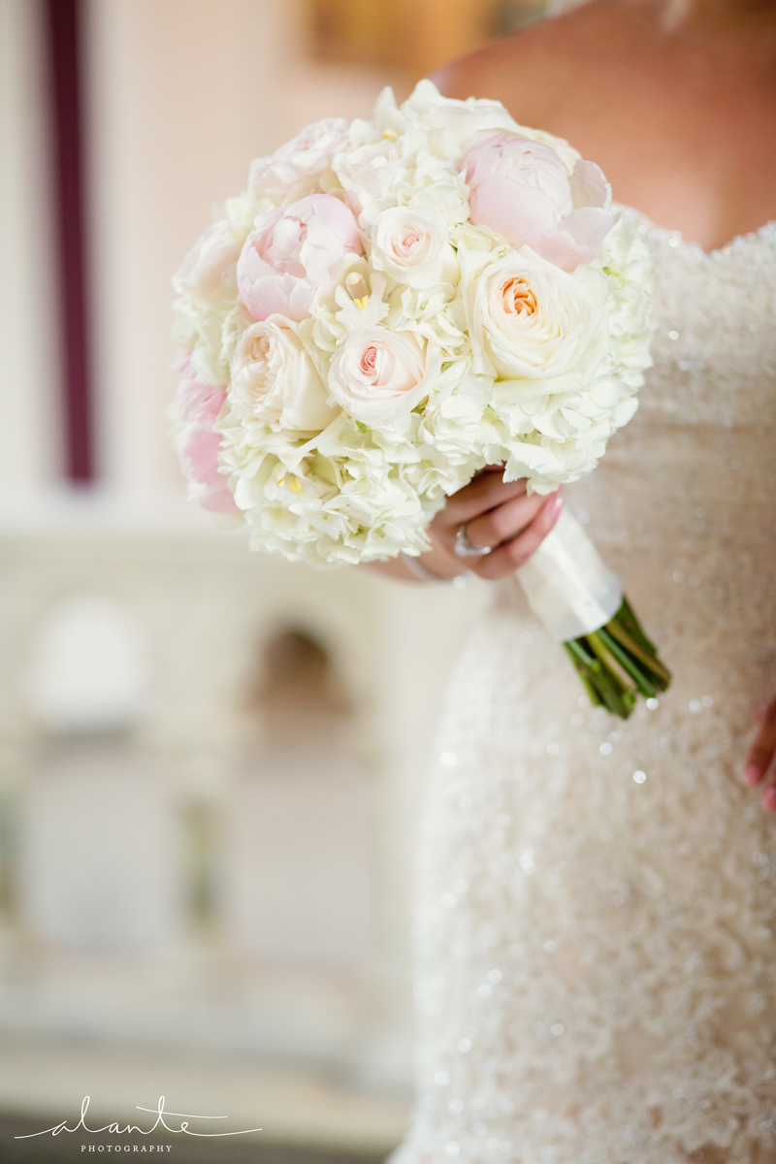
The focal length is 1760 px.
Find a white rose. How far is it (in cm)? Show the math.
Pixel: (535, 320)
Edges: (459, 258), (598, 368)
Apparent size = sqrt((598 - 459)^2 + (368 - 258)^2) = 177 px
Real size ≈ 8.9 cm
Distance = focal length * real size / apparent size = 1760 * 8.9 / 177 = 88.5 cm
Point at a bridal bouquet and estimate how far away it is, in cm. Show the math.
Pixel: (418, 350)
Edges: (292, 141), (631, 704)
Apparent size = sqrt((631 - 292)^2 + (704 - 141)^2) = 657 px
Real size ≈ 33.9 cm
Distance = focal length * real size / apparent size = 1760 * 33.9 / 657 = 90.8 cm
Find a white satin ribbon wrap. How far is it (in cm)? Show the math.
Pixel: (570, 582)
Edges: (561, 511), (583, 633)
Apparent size = sqrt((583 - 561)^2 + (633 - 511)^2) = 124 px
Real size ≈ 7.4 cm
Distance = focal length * real size / apparent size = 1760 * 7.4 / 124 = 105.0 cm
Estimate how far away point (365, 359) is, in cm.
87.9
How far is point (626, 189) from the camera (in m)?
1.134
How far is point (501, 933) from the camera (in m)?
1.165
